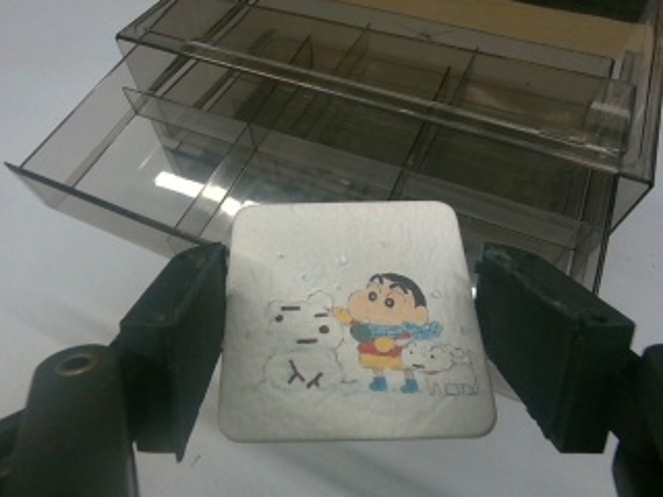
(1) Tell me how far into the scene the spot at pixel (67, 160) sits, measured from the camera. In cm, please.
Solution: 19.8cm
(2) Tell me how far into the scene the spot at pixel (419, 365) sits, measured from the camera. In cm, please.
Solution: 8.4cm
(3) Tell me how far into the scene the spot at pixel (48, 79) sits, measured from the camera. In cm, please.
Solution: 36.4cm
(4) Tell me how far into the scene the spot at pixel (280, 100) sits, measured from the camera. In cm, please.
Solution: 19.7cm
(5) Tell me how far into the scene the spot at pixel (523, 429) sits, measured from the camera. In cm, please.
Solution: 20.9cm
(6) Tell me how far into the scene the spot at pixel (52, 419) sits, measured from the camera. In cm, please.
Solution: 5.2cm
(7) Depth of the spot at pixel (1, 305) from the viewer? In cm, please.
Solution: 24.8cm
